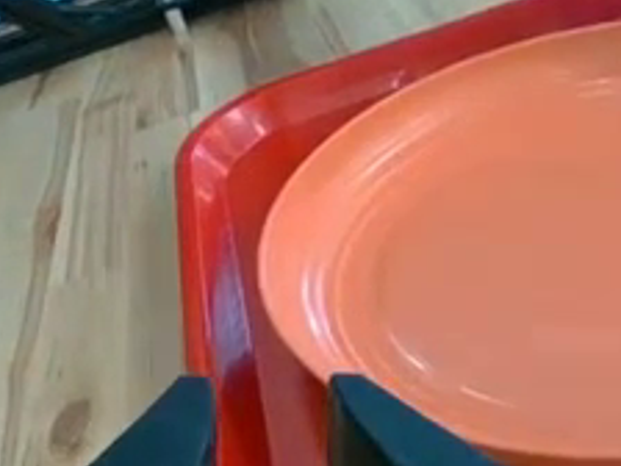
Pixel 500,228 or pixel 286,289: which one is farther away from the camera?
I'd go with pixel 500,228.

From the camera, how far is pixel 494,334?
Estimated at 12.9 inches.

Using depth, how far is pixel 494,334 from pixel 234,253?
Estimated: 5.3 inches.

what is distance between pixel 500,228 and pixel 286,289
Roughly 4.0 inches in a straight line.

